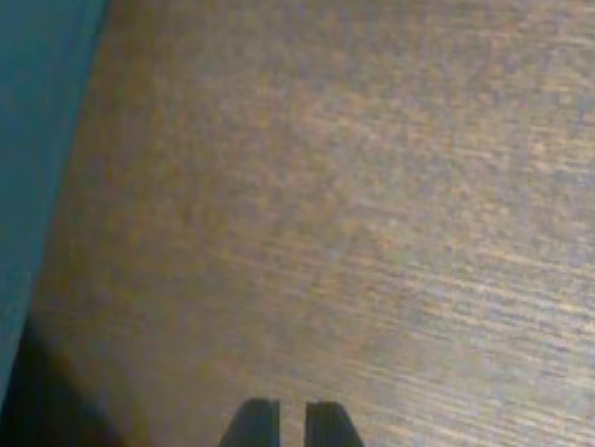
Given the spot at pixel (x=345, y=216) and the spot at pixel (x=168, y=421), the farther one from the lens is the spot at pixel (x=168, y=421).
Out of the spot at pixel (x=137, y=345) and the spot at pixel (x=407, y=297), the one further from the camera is the spot at pixel (x=137, y=345).
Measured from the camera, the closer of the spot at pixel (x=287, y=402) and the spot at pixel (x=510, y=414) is the spot at pixel (x=510, y=414).
